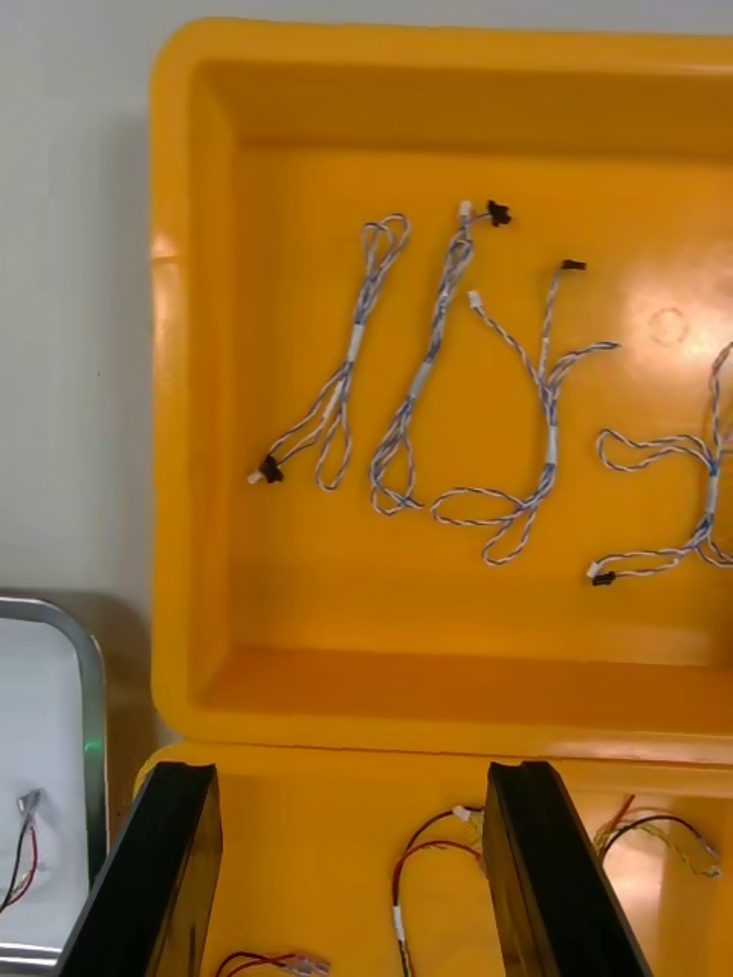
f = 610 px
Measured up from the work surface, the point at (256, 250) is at 0.0 in.
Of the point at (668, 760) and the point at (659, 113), the point at (668, 760) is higher.
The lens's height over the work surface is 12.7 in.
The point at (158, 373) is 2.6 in above the work surface.
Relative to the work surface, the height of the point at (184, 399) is 2.6 in.
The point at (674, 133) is 1.0 in above the work surface.
